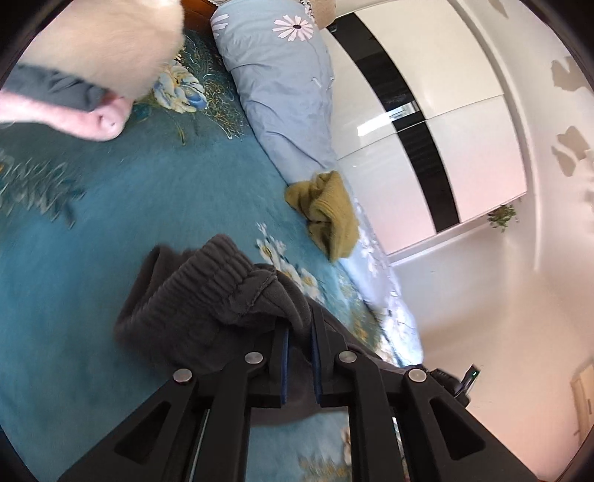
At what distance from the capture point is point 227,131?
1.451ft

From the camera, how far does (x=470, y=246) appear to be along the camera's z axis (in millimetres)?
2584

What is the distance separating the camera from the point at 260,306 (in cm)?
10.7

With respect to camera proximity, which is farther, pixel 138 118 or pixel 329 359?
pixel 138 118

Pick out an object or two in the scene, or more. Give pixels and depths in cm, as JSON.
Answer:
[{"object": "dark grey fleece trousers", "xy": [208, 297], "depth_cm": 11.2}]

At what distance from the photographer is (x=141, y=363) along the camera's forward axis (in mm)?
150

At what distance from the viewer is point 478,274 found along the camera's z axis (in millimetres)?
2234

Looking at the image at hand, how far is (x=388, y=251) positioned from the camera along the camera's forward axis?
81.95 inches

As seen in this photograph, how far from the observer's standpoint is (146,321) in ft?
0.385

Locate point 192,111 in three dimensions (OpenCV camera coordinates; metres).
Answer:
(-0.202, -0.281, 0.350)

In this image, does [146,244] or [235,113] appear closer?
[146,244]

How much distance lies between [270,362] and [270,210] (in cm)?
42.6

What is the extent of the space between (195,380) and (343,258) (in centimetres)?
68.1

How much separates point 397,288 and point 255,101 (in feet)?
4.287

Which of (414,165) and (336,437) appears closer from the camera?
(336,437)

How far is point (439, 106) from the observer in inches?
49.02

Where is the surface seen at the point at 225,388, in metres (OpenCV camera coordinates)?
(-0.022, 0.043, 0.061)

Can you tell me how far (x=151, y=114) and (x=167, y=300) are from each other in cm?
32.2
